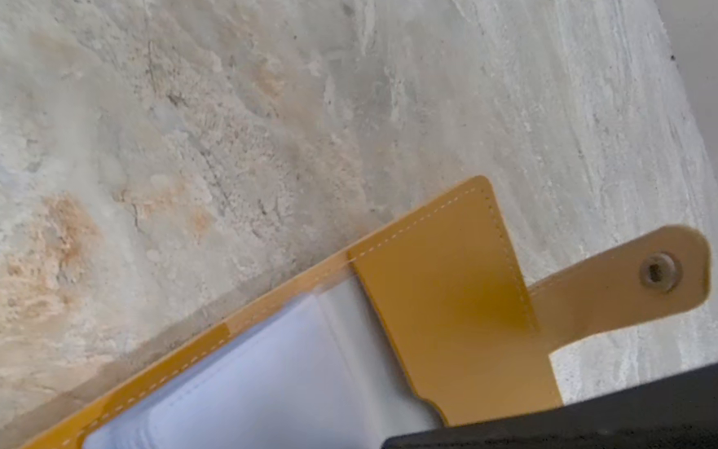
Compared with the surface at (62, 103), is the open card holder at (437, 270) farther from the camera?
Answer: Yes
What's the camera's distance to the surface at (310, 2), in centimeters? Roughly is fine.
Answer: Approx. 19 cm
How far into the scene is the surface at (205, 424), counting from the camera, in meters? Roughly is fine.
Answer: Approx. 0.10 m
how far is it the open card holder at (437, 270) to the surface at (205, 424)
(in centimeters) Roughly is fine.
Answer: Approx. 9 cm
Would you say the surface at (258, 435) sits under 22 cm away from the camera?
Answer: Yes
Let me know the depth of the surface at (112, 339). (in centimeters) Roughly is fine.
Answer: Approx. 10 cm
